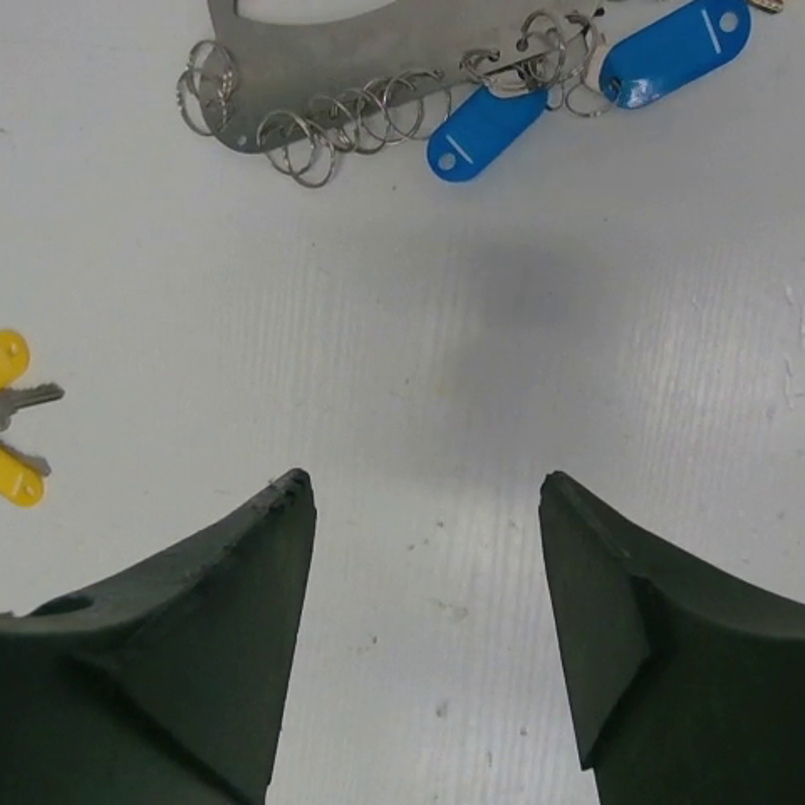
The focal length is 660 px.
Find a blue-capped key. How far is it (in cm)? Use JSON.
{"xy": [485, 124], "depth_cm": 22.6}
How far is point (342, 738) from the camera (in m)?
0.298
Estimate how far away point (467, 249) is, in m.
0.241
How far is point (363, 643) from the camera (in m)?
0.285
